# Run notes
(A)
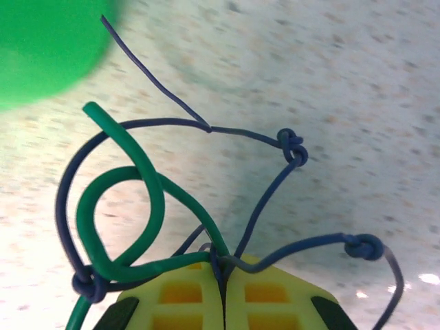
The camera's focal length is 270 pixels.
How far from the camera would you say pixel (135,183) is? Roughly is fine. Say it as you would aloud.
one hundred twenty-one millimetres
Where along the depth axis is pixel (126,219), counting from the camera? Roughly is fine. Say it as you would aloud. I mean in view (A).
one hundred twenty-three millimetres
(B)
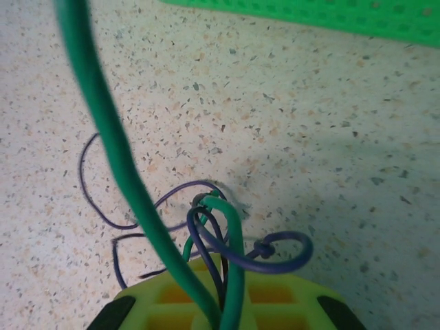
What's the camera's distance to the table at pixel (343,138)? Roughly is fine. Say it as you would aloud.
one hundred fourteen millimetres
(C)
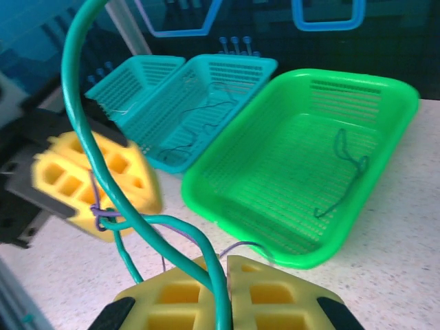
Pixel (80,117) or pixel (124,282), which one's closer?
pixel (80,117)
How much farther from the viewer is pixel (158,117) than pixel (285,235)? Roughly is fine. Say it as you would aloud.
two hundred forty-two millimetres
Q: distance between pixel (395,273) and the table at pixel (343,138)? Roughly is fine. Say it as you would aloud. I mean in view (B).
fifty-five millimetres
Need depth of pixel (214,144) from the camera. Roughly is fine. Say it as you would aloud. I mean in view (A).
one hundred eleven millimetres
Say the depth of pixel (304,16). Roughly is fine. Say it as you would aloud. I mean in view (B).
one hundred nineteen millimetres
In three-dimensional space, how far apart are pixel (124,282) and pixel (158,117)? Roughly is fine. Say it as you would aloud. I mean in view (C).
three hundred eighty-five millimetres
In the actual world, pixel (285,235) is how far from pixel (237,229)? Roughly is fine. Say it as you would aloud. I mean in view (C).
one hundred eleven millimetres
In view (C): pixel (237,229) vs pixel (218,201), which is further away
pixel (218,201)
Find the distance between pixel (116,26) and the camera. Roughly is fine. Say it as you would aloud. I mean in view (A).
one hundred seventeen millimetres
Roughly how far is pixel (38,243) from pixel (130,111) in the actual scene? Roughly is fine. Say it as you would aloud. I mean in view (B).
ninety-six millimetres
